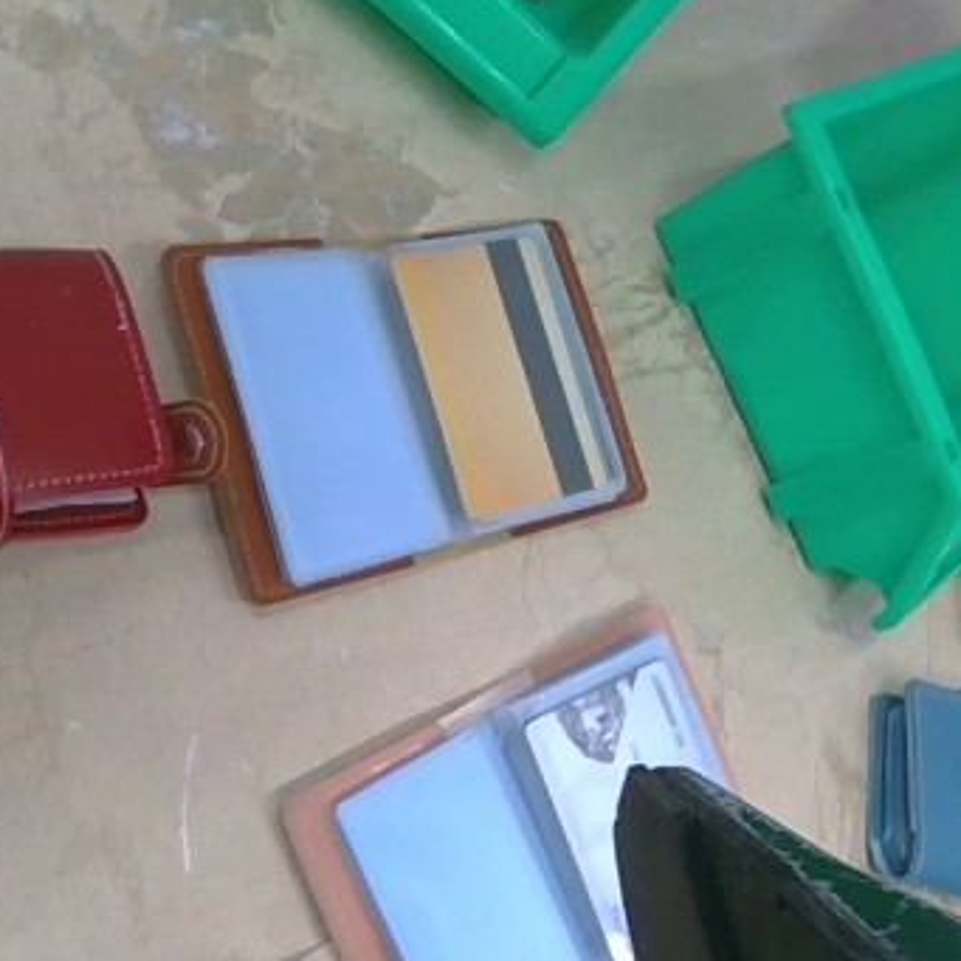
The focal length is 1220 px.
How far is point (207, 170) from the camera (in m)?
0.364
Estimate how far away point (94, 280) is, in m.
0.310
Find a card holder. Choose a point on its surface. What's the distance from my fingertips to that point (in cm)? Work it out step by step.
Where the fingertips would meet: pixel (294, 787), depth ≈ 14.8 cm
Card holder: pixel (336, 491), depth ≈ 35.2 cm
Forward = object depth - fingertip depth = 35.2 - 14.8 = 20.4 cm
Right of the fingertips ≈ 0.1 cm
Down from the fingertips ≈ -5.2 cm
Total distance = √(forward² + right² + down²) = √(20.4² + 0.1² + (-5.2)²) = 21.1 cm
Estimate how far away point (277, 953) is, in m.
0.332
